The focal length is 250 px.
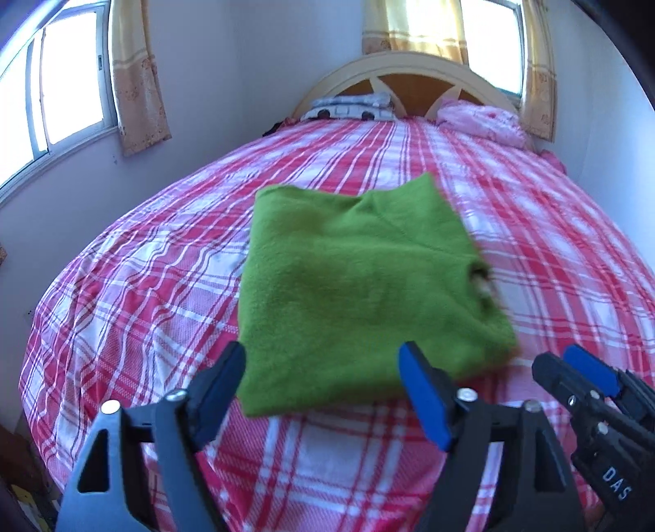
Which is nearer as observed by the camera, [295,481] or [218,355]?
[295,481]

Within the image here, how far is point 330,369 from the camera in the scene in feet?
0.448

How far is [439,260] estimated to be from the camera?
0.181m

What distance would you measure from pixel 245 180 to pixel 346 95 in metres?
1.532

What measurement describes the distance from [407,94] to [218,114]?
4.561 ft

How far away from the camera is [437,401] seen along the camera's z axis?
6.8cm

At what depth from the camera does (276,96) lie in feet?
5.375

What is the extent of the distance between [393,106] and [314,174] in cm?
148.2

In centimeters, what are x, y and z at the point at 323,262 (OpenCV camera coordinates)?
(0.3, -1.2, 18.7)

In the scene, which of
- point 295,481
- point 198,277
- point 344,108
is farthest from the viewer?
point 344,108

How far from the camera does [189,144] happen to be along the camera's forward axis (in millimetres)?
1305

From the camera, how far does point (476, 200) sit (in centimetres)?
37.9

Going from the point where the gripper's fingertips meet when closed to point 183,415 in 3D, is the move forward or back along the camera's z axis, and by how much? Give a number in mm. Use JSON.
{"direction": "back", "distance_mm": 68}

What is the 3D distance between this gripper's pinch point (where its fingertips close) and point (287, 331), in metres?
0.028

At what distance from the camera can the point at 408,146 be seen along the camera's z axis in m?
0.689

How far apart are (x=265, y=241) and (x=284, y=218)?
43 millimetres

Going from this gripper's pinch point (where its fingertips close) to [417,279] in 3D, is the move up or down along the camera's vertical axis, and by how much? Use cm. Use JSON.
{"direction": "up", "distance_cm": 3.5}

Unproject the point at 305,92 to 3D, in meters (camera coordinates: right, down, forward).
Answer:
(-0.115, -1.469, 1.566)

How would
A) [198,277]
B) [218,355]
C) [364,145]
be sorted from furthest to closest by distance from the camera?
1. [364,145]
2. [198,277]
3. [218,355]

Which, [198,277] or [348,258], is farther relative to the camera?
[198,277]

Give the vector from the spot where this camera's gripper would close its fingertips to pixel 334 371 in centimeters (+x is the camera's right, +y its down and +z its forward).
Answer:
(0.8, 1.8, 0.5)

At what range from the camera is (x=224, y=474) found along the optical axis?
4.97 inches

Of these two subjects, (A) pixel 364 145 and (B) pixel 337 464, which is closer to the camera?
(B) pixel 337 464

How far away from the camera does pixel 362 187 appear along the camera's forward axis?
42.4 cm

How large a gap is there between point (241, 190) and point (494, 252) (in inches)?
18.05

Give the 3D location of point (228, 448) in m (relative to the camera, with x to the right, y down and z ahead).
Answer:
(-0.066, 0.121, 0.140)

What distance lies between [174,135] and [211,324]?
156.0 cm
